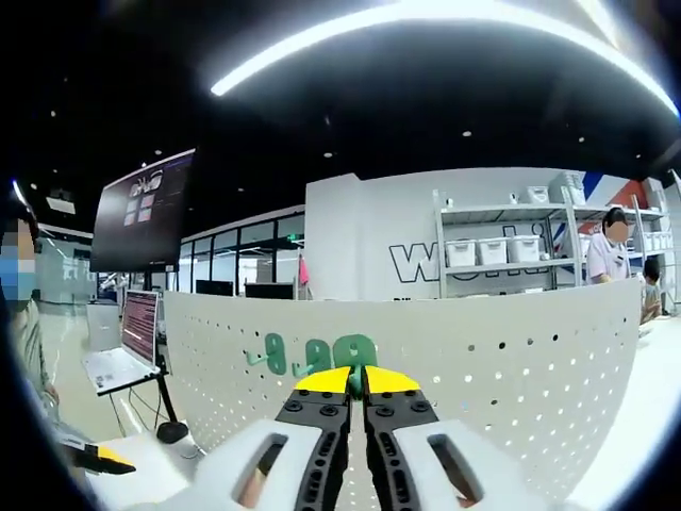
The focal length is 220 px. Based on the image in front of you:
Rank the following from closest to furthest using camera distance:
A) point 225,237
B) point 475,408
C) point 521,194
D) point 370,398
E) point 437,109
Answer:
point 370,398 < point 475,408 < point 437,109 < point 521,194 < point 225,237

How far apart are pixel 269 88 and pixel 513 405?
2.359m

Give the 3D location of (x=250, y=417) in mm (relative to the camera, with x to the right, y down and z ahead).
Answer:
(-132, 201, 217)

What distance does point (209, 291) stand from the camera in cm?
247.5

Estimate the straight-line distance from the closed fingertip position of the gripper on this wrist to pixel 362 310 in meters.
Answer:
0.053

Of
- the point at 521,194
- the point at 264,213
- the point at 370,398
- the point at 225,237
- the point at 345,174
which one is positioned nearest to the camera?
the point at 370,398

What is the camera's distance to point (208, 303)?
0.253m

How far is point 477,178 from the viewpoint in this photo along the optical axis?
2.408 meters

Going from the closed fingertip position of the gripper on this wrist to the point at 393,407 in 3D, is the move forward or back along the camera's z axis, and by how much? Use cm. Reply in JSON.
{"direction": "back", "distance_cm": 5.9}

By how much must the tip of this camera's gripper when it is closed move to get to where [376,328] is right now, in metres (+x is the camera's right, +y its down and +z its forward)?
(0.007, -0.003, 0.045)

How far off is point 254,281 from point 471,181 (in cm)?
393.3

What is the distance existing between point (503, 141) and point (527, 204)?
34.02 inches

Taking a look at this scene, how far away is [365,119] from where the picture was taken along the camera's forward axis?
200.8 centimetres

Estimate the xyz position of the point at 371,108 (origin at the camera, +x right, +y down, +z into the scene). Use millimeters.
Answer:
(183, -1512, 1828)

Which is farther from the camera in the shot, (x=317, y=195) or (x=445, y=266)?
(x=317, y=195)

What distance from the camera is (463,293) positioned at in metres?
2.275

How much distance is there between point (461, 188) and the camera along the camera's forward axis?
2.477m

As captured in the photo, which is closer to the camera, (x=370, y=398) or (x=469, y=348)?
(x=370, y=398)

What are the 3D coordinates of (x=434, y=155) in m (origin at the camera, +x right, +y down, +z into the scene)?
(1.018, -1.331, 2.464)

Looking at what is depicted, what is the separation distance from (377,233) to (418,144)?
1.227 meters

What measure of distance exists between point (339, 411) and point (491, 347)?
0.133m

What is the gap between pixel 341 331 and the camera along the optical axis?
18.3 cm

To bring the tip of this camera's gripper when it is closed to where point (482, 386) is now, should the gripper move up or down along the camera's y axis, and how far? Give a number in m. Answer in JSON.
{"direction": "down", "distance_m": 0.043}

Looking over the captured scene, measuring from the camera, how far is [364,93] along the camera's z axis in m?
1.635

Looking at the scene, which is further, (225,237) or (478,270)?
(225,237)

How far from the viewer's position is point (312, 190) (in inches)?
118.60

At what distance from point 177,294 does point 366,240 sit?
8.486 ft
